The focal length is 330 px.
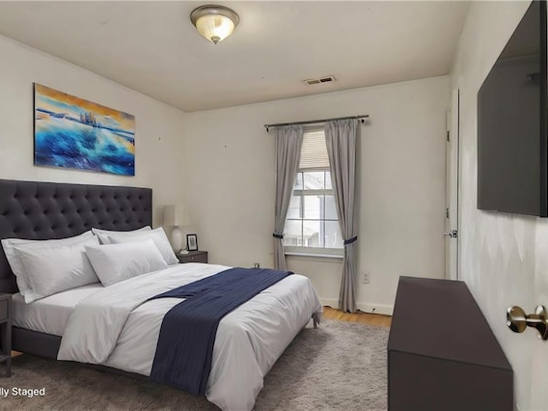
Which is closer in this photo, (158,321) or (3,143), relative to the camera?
(158,321)

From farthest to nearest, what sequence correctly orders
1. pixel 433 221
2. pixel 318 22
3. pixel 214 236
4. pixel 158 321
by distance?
pixel 214 236 → pixel 433 221 → pixel 318 22 → pixel 158 321

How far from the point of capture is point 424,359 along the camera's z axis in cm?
119

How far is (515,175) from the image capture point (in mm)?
1074

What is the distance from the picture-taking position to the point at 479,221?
180cm

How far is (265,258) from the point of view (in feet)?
14.3

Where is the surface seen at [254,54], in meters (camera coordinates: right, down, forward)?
(-0.18, -1.34, 2.97)

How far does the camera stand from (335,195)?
3.91 m

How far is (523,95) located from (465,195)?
1.41 metres

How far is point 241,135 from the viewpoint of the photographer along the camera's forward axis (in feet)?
14.7

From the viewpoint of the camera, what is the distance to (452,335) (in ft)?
4.55

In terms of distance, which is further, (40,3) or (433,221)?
(433,221)

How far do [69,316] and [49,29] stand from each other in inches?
84.4

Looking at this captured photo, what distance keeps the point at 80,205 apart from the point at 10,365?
4.63 feet

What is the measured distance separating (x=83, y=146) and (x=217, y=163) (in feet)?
5.79

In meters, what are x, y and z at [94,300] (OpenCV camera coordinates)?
(-1.23, 0.65, 2.25)

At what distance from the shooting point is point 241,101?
4.31 meters

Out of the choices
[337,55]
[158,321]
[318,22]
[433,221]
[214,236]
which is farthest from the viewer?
[214,236]

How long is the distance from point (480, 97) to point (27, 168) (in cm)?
329

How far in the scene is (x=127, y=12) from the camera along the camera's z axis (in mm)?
2284

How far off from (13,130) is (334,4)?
266 cm

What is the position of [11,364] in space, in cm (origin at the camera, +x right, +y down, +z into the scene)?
(-190, 114, 236)
